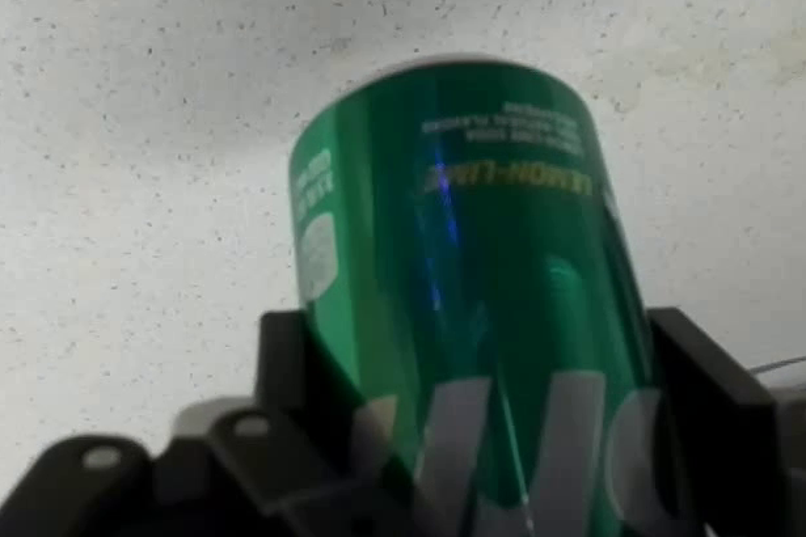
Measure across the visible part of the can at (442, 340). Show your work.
Actual size ≈ 4.8 cm
Endpoints: (333, 370), (638, 287)
Apparent size = √((638 - 333)² + (370 - 287)²) = 316 px
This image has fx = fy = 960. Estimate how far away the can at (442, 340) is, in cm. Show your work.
Distance = focal length · actual size / apparent size = 960 · 4.8 / 316 = 14.6 cm
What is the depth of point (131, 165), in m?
0.429
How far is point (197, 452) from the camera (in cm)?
12.2
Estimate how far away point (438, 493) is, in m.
0.124
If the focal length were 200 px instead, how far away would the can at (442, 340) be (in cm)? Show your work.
Distance = focal length · actual size / apparent size = 200 · 4.8 / 316 = 3.0 cm
